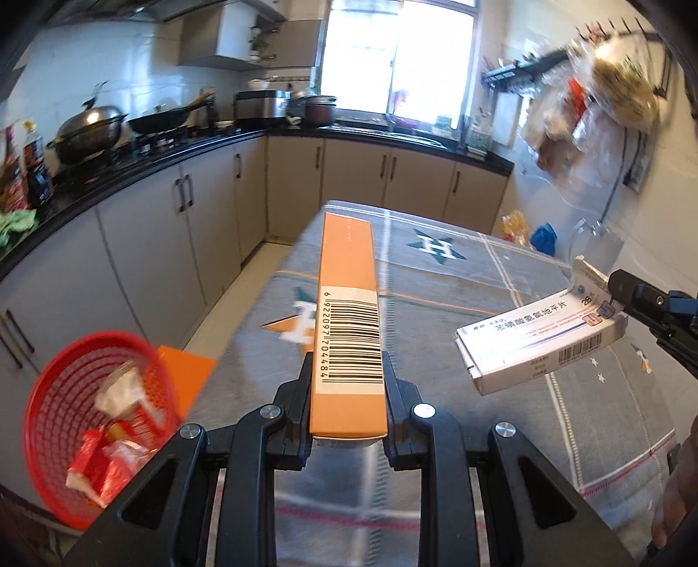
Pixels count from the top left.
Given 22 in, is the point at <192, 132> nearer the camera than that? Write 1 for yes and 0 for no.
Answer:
0
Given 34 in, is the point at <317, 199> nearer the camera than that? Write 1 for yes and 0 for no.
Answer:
0
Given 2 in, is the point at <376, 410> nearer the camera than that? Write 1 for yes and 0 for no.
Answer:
0
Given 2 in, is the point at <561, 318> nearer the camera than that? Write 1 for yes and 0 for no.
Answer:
0
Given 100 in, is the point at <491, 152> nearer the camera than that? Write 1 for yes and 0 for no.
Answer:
1
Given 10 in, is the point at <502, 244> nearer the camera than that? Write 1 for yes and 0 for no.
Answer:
0
